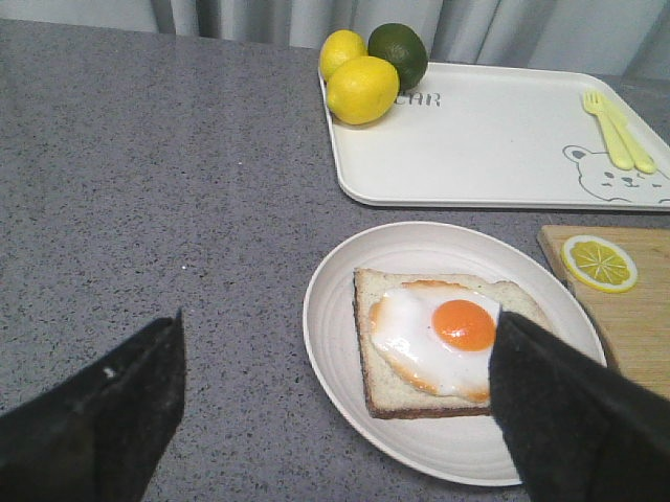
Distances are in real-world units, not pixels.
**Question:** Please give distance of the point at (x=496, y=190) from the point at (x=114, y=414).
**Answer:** about 45.7 centimetres

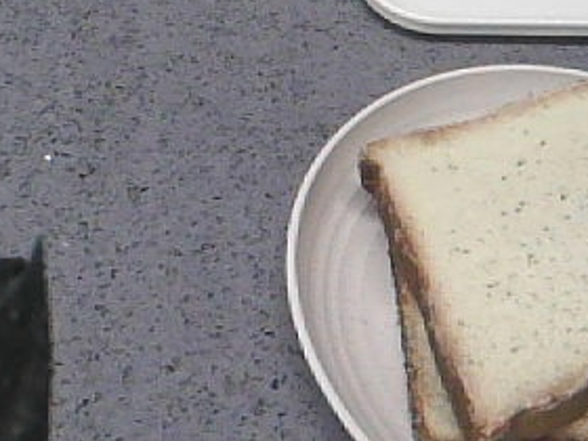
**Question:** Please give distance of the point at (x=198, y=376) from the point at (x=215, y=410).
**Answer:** about 1.2 centimetres

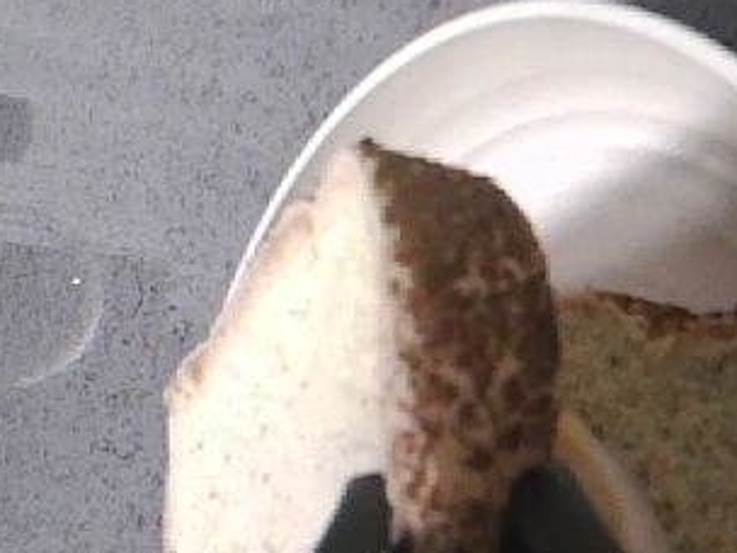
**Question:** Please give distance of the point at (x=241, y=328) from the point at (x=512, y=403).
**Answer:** about 8.1 centimetres

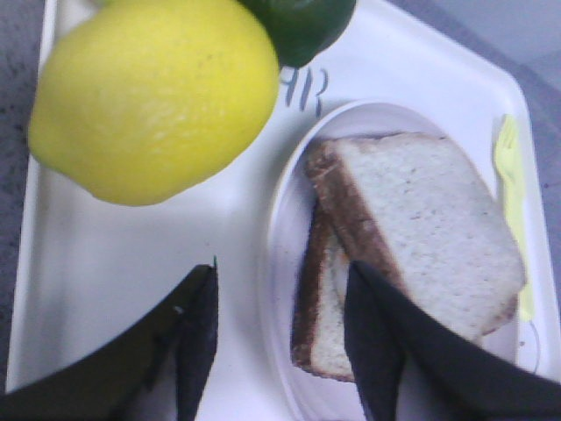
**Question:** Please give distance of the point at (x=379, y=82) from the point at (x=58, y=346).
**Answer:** about 23.6 centimetres

